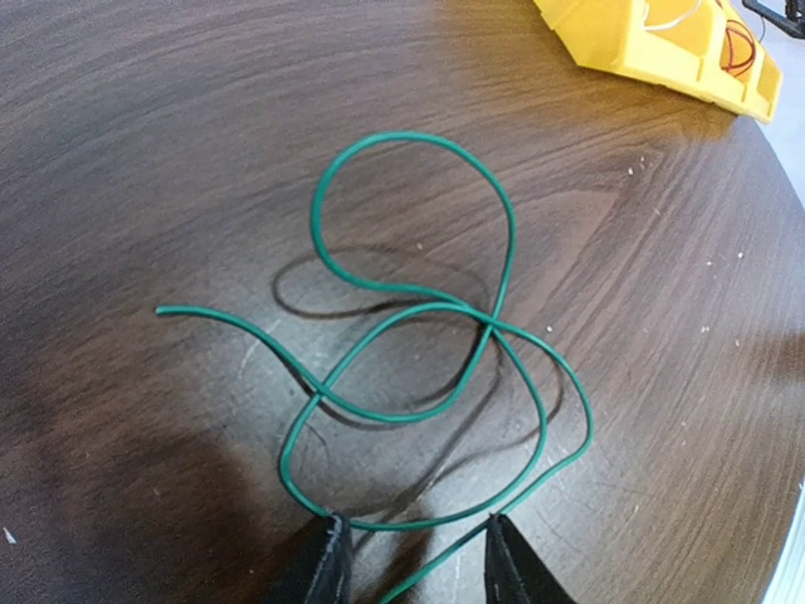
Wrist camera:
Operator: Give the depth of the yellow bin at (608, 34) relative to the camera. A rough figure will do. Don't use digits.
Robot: eighteen centimetres
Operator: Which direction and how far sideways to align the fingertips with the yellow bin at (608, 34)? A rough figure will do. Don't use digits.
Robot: right ten centimetres
